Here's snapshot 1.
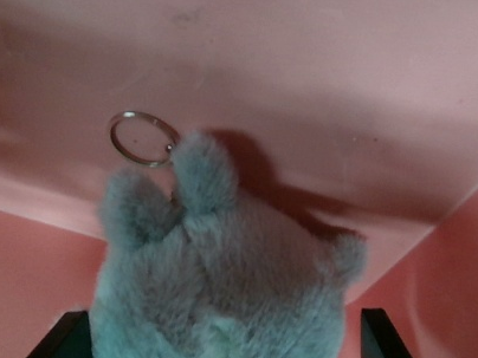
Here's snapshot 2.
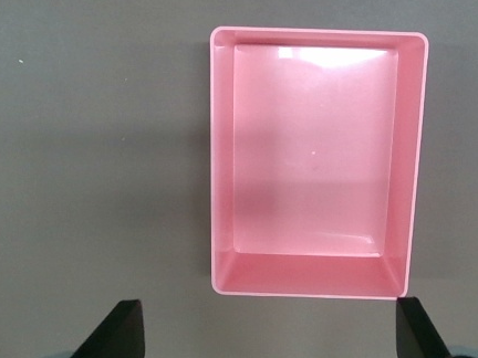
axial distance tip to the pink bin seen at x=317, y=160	43.4 centimeters.
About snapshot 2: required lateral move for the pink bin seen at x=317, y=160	Right.
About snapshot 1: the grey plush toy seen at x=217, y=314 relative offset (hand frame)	Left by 0.1 centimeters, up by 1.6 centimeters, back by 3.1 centimeters.
